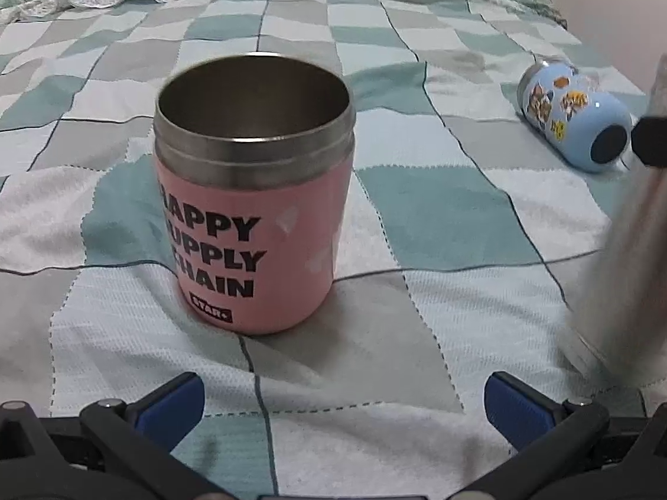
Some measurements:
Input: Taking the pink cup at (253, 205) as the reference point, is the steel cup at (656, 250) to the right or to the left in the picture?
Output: right
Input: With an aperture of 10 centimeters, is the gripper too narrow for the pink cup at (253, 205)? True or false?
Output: False.
